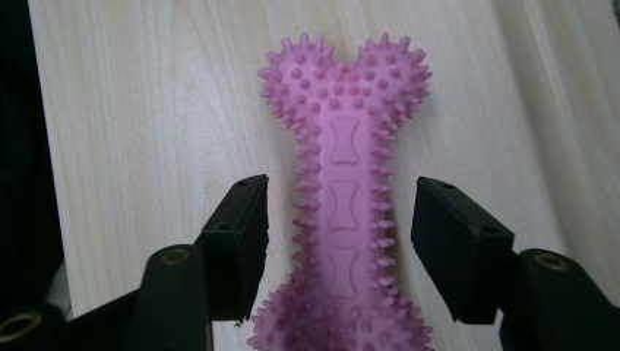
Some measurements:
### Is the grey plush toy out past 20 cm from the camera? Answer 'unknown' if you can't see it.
unknown

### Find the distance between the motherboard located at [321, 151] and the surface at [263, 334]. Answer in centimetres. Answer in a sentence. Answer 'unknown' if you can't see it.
unknown

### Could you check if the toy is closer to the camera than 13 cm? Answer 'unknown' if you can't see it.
yes

